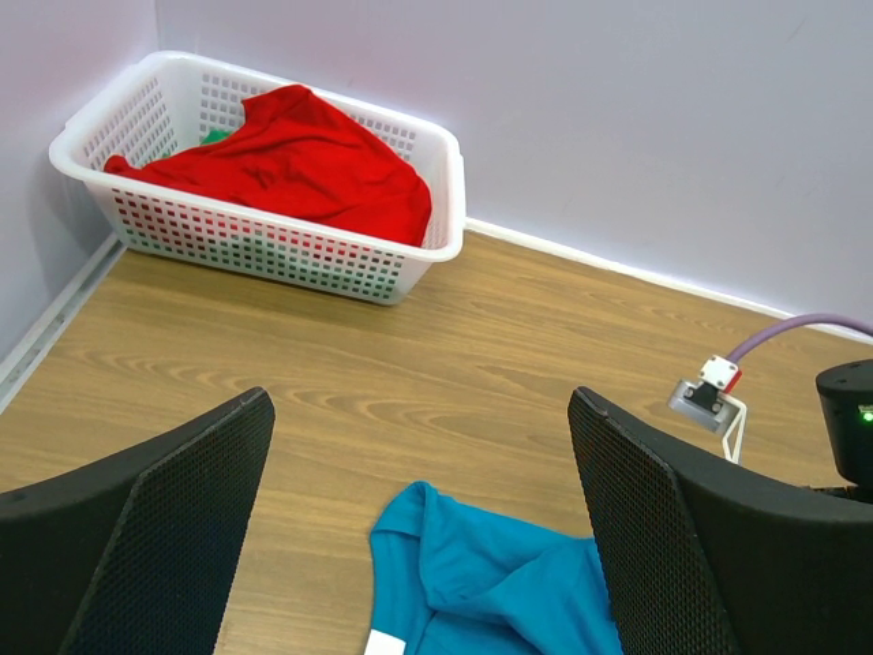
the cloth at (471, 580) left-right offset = right 2.9 cm
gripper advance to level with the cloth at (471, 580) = 2.9 cm
